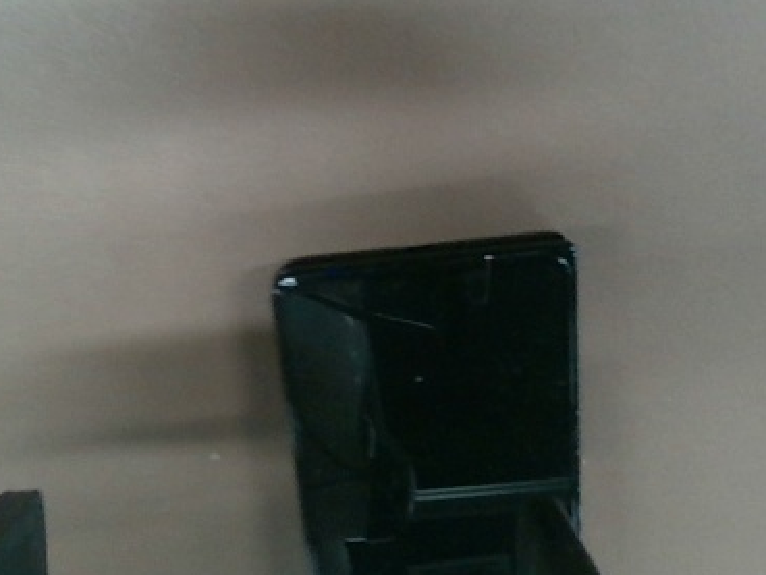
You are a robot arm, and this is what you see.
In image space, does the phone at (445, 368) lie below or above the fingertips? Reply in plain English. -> The phone at (445, 368) appears above the fingertips in the picture.
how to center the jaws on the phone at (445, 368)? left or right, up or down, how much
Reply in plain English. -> I'd say 3.6 centimeters right and 2.1 centimeters up.
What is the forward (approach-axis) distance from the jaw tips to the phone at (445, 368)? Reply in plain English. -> Approximately 3.3 centimeters.
